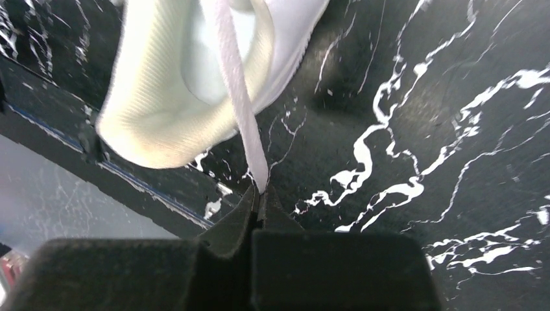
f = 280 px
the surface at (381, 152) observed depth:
208 mm
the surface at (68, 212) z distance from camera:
421 mm
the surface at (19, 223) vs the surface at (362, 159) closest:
The surface at (362, 159)
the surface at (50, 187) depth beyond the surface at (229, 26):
304 mm
